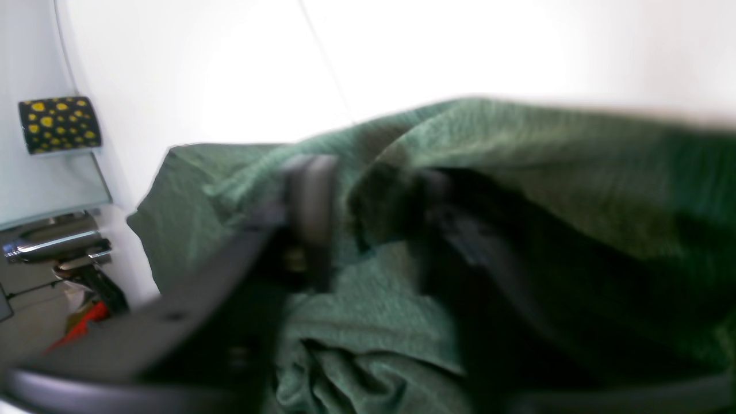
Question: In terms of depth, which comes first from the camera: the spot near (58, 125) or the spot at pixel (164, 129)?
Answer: The spot at pixel (164, 129).

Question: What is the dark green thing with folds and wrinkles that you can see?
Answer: It is a piece of dark green cloth.

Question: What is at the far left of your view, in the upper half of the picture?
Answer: It is a black, cylinder-like object with yellow spots.

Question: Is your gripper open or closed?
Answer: Slightly open

